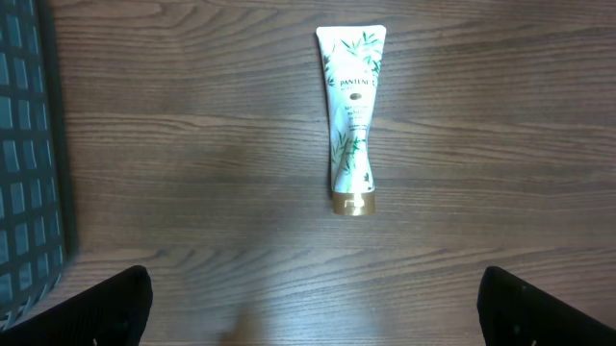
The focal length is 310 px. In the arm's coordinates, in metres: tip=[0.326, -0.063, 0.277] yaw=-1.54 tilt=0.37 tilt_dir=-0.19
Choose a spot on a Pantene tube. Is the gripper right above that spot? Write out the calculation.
Pantene tube: at (351, 43)
Going straight down, the gripper lands at: (287, 180)
Offset right in the picture ≈ 0.069 m
Offset up in the picture ≈ 0.155 m
Picture right, in the arm's axes = (cos(yaw), sin(yaw)) = (cos(-1.54), sin(-1.54)) = (0.031, -1.000)
Picture up, in the arm's axes = (-sin(yaw), cos(yaw)) = (1.000, 0.031)
Move = offset right × picture right + offset up × picture up = 0.069 × (0.031, -1.000) + 0.155 × (1.000, 0.031) = (0.157, -0.064) m
Target = tip + move = (0.326, -0.063) + (0.157, -0.064) = (0.483, -0.127) m
Length of the move = √(0.157² + (-0.064)²) = 0.170 m
Lined up (within 0.02 m)? 0.170 ≥ 0.02, so no
